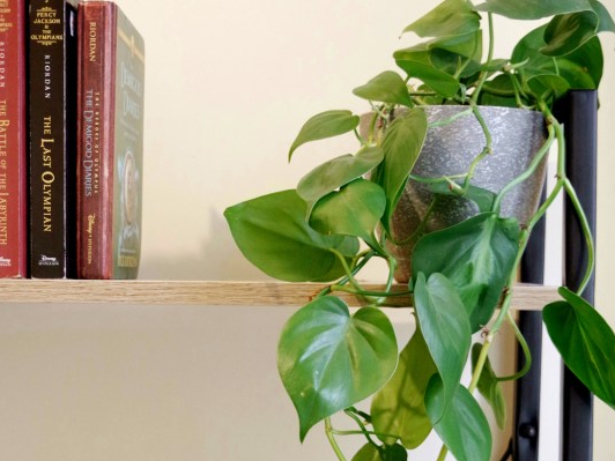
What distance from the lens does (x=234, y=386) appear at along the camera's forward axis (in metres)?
1.05

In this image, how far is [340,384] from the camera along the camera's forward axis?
0.57m

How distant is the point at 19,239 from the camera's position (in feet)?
2.54

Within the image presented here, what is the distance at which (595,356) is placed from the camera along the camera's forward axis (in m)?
0.70

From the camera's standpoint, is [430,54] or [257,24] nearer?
[430,54]

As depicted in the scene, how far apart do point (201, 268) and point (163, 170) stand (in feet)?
0.46

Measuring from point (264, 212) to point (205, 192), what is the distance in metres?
0.36

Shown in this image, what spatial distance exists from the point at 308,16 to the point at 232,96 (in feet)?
0.49

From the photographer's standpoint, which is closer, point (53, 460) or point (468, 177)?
point (468, 177)

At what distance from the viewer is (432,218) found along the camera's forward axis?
73cm

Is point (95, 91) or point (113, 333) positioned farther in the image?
point (113, 333)

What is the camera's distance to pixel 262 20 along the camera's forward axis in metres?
1.05

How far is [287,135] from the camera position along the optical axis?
3.46 ft

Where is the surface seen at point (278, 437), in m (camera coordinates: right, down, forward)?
(-0.04, 0.28, 1.06)

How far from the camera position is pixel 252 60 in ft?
3.46

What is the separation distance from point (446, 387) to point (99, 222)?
396mm

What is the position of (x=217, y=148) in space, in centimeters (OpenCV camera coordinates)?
(-12, -11, 105)

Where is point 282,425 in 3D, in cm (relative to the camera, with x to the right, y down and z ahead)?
(-3, 26, 106)

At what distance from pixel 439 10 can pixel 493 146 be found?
131mm

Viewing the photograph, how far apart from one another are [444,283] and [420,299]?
0.05 metres

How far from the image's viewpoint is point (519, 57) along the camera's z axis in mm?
777
